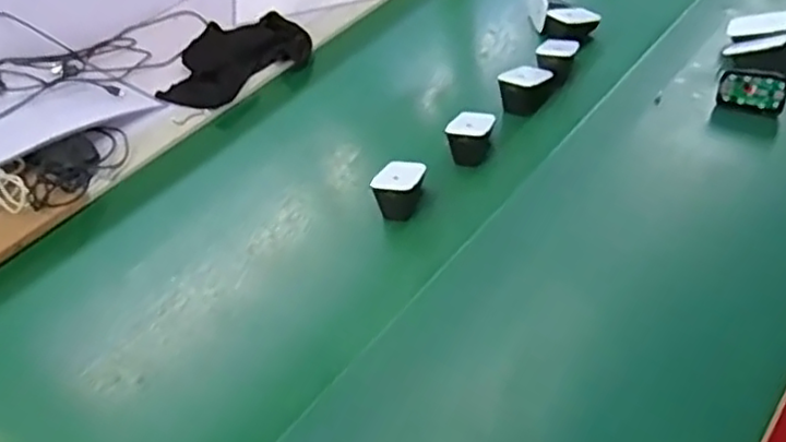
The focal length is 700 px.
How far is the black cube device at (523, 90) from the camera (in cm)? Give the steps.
Edges: (497, 81), (555, 81)
Real span ~ 6.8 cm
Apparent span = 555 - 497 = 58 px
Distance = focal length * real span / apparent span = 700 * 6.8 / 58 = 82.1 cm
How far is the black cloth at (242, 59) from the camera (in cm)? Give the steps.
Edges: (156, 97), (301, 27)
Real span ~ 21.6 cm
Apparent span = sqrt((301 - 156)**2 + (97 - 27)**2) = 161 px
Distance = focal length * real span / apparent span = 700 * 21.6 / 161 = 93.9 cm
